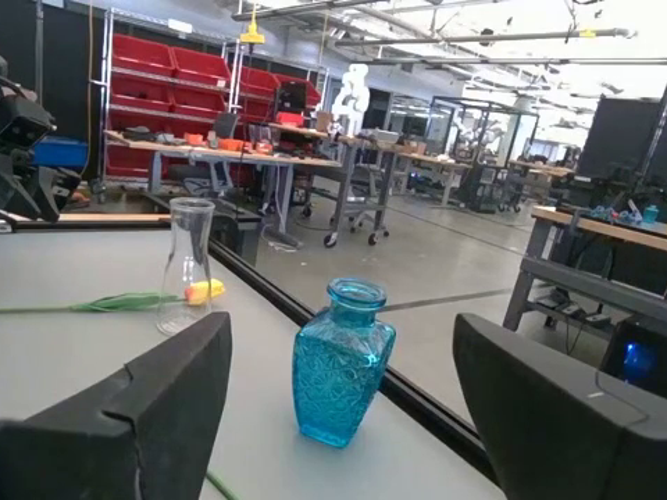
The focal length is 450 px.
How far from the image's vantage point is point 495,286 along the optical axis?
3.806 m

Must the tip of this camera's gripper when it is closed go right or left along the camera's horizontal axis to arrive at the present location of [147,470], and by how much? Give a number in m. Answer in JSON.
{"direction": "left", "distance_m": 0.029}

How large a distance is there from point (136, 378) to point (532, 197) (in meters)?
6.180

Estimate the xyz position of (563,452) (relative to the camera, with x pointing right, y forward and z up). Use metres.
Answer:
(0.035, 0.071, -0.031)

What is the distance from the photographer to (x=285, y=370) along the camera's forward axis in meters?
0.463

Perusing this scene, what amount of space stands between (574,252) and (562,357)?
301.3 cm

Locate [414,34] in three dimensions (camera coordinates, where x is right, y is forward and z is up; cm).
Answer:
(92.9, 524.6, 249.2)

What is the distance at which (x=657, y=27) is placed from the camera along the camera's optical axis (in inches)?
179.03

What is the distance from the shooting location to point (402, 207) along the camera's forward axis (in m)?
5.955

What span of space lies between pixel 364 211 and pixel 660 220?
2.403 meters

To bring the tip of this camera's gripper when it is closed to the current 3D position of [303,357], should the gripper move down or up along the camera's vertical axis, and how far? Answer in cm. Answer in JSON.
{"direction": "down", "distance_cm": 6.2}

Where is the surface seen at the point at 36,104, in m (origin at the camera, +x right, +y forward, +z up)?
(-0.337, 0.486, 0.165)

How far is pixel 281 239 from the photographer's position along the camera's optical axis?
388.9 centimetres

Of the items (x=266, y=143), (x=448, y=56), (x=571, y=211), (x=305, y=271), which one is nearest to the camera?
(x=571, y=211)

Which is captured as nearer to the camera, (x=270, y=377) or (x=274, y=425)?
(x=274, y=425)

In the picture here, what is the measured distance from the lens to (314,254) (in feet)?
12.156

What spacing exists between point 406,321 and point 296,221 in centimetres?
209.1

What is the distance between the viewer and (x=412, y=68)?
217.00 inches

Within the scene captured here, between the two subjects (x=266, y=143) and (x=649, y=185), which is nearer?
(x=649, y=185)

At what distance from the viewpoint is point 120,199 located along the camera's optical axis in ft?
12.662

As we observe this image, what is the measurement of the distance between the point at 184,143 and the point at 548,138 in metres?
4.185

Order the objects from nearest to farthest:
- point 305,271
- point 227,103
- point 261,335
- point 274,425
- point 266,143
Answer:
point 274,425 → point 261,335 → point 305,271 → point 266,143 → point 227,103

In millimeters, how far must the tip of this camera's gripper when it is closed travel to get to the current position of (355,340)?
226

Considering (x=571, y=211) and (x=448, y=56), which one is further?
(x=448, y=56)

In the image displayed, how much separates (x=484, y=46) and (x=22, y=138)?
222.66 inches

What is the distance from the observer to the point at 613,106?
3.386 m

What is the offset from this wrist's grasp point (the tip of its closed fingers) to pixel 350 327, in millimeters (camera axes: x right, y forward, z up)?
(9, 227, -38)
